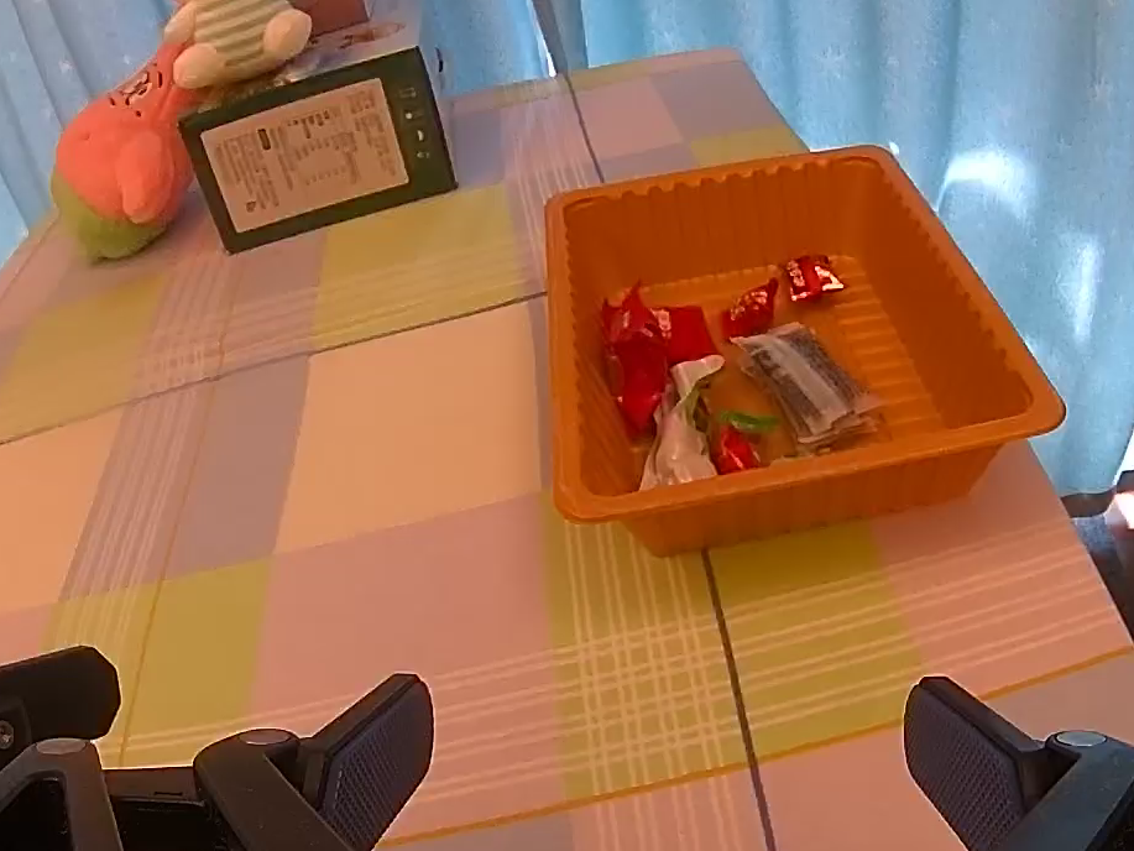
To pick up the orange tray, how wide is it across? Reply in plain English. Maybe 21.5 centimeters.
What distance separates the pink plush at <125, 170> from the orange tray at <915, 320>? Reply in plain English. Straight line: 64.7 centimeters.
